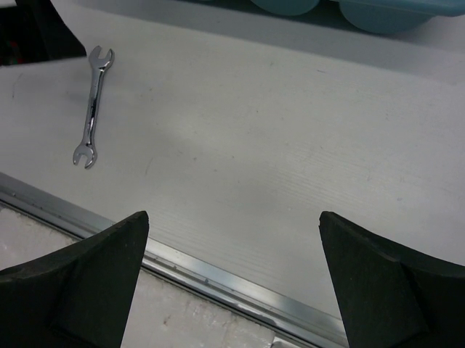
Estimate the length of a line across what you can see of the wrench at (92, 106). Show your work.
Physical span ≈ 14.6 cm
Opposite edges: (84, 156), (101, 58)
Span in the image = √((101 - 84)² + (156 - 58)²) = 99 px
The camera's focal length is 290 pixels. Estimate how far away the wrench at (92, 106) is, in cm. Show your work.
Distance from the camera = focal length × physical span / span in the image = 290 × 14.6 / 99 = 42.8 cm
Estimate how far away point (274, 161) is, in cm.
34.8
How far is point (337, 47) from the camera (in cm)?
35.8
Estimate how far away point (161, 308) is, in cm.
33.5
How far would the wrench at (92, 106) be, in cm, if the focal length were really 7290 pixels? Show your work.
Distance from the camera = focal length × physical span / span in the image = 7290 × 14.6 / 99 = 1075.1 cm
